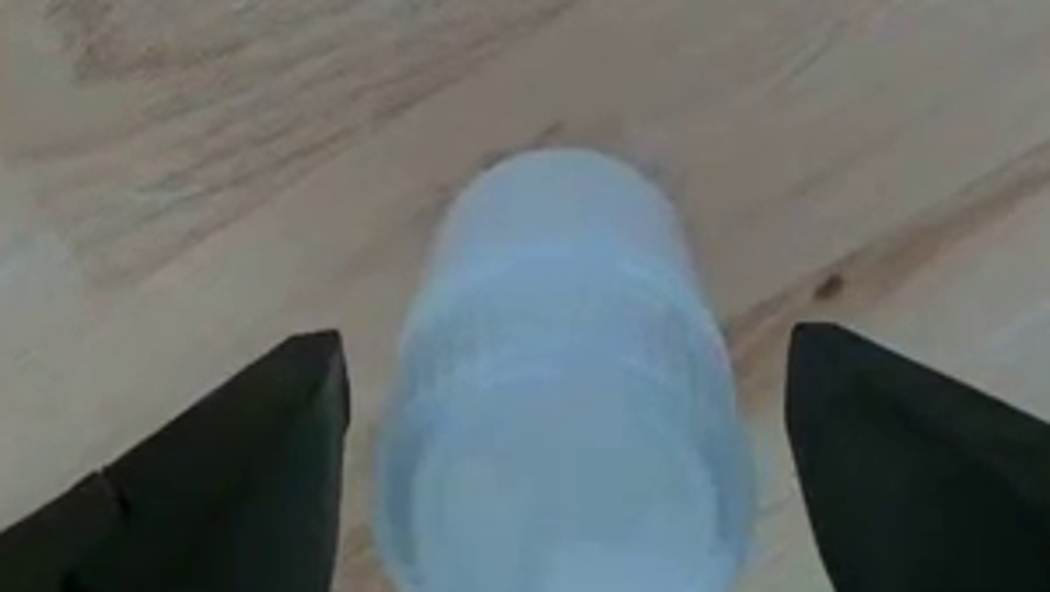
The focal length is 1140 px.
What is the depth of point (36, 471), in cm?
17.8
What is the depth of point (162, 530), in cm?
6.7
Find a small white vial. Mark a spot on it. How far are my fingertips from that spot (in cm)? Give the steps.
Where the fingertips would meet: at (569, 363), depth ≈ 11.0 cm
Small white vial: at (558, 415), depth ≈ 9.8 cm
Forward = object depth - fingertip depth = 9.8 - 11.0 = -1.2 cm
Right of the fingertips ≈ -0.2 cm
Down from the fingertips ≈ 0.2 cm
Distance = √(forward² + right² + down²) = √((-1.2)² + (-0.2)² + 0.2²) = 1.2 cm
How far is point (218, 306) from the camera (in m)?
0.17
